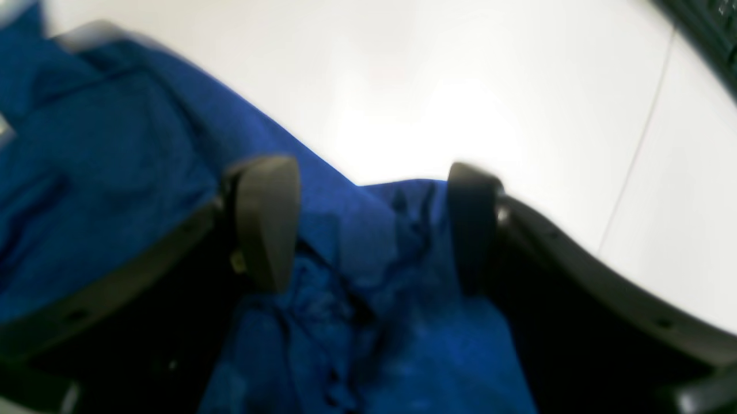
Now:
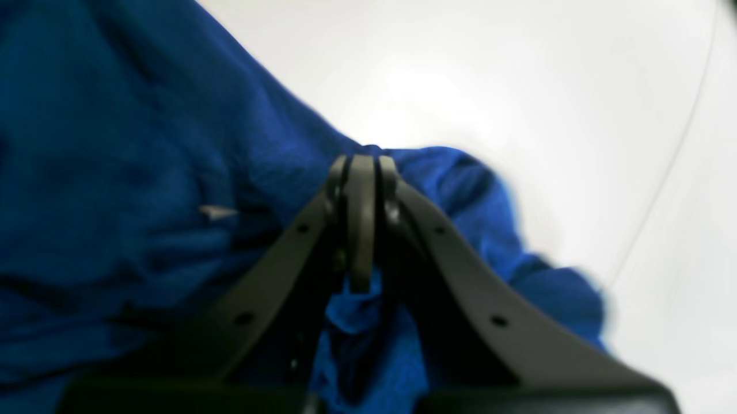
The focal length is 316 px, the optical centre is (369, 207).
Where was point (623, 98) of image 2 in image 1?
[596, 116]
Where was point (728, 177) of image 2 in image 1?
[708, 182]
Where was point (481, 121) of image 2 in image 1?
[468, 142]
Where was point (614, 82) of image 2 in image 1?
[586, 103]
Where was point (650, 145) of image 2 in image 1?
[627, 156]
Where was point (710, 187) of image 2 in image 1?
[691, 192]
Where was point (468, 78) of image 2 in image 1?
[454, 106]
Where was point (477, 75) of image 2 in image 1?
[461, 103]
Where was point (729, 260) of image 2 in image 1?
[721, 261]
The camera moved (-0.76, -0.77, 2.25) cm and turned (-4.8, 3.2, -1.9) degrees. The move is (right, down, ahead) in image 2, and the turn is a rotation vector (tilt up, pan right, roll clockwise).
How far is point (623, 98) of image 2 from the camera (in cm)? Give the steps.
Same point in image 1: (596, 116)
Lens distortion: small
Corrected for the turn = (596, 116) rotated by (4.8, -3.2, 1.9) degrees = (579, 98)
Disparity in x = 579 - 623 = -44 px
Pixels from centre = 579 - 369 = 210 px
Depth = (focal length * move right - pixels from centre * move ahead) / disparity = (316 * (-0.76) - 210 * 2.25) / (-44) = (-240.16 - 472.5) / (-44) = -712.66 / (-44) = 16.2 cm
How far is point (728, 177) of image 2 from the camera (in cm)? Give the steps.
Same point in image 1: (708, 182)
Lens distortion: too large to triangulate
Estimated depth ≈ 17.5 cm
